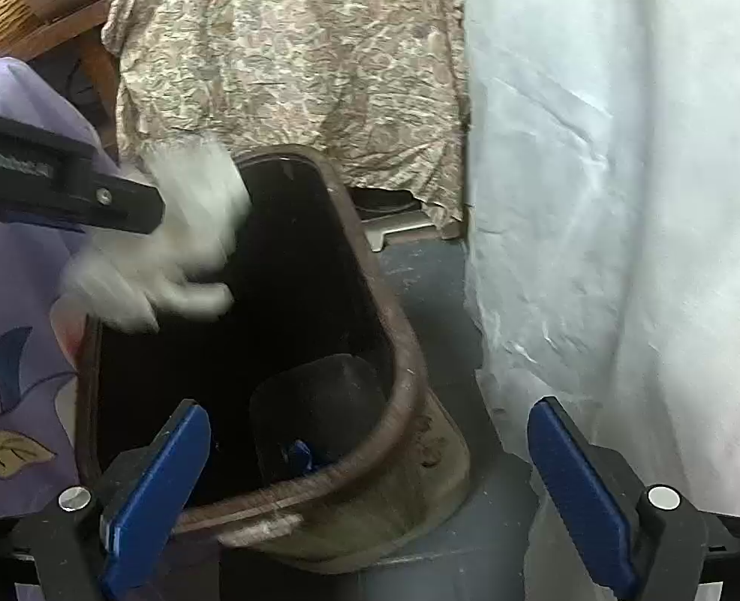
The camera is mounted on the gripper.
Between the bin at pixel (406, 395) and the point at (481, 530), the one lying at greater depth is the point at (481, 530).
The front-to-back separation from the point at (642, 118) back to the point at (497, 280) is 27 cm.
Between the point at (143, 226) and the point at (289, 486), the lens is nearest to the point at (143, 226).
Looking at the point at (452, 377) and the point at (130, 492), the camera sits closer to the point at (130, 492).
The straight-line distance between the point at (130, 492) and the point at (143, 226) is 10 cm.
